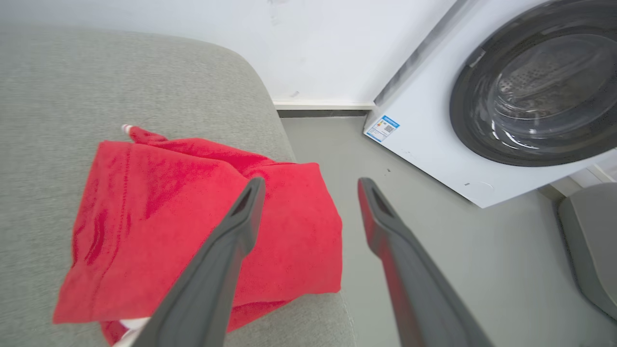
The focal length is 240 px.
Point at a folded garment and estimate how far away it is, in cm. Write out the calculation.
Pixel: (193, 226)
Edges: (74, 224), (340, 281)
Size in pixels = sqrt((340 - 74)^2 + (281 - 224)^2) = 272 px
Physical size: about 21.2 cm
Distance from the camera = focal length * physical size / size in pixels = 240 * 21.2 / 272 = 18.7 cm
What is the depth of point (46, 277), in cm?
14.9
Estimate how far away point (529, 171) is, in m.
0.796
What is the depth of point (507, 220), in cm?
101.9
